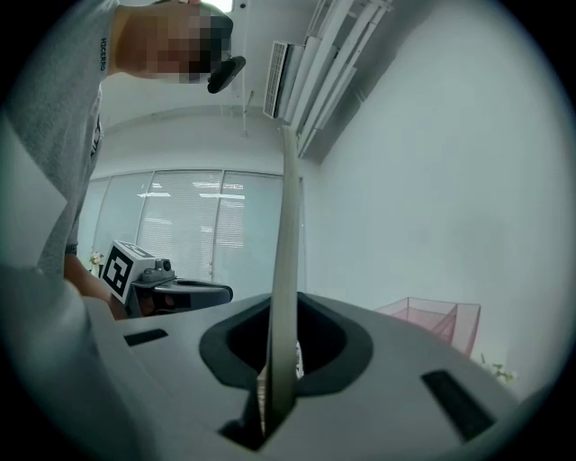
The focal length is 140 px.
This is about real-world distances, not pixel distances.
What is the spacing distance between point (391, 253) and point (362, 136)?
1.103 metres

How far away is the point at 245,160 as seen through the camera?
5.788 feet

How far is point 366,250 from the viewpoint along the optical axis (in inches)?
38.32

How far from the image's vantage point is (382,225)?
2.806ft

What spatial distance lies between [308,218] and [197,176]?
1.582 metres

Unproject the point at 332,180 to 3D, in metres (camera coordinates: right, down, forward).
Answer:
(0.562, -0.593, 1.598)

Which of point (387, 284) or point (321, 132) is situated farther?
point (321, 132)

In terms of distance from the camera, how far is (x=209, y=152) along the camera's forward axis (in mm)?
1686

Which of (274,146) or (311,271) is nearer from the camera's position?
(311,271)

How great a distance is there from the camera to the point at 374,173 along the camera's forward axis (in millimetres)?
944

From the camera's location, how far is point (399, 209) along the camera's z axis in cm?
72.6

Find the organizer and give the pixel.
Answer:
(436,320)

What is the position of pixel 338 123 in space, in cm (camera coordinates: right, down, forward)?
(68.4, -138.8, 148.7)

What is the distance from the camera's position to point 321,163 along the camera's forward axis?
6.374 ft

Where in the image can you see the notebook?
(286, 269)

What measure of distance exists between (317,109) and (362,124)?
1.773 feet

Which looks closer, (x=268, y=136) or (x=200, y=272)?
(x=200, y=272)

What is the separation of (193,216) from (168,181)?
70.2 centimetres

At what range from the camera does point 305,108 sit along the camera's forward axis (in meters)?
1.252
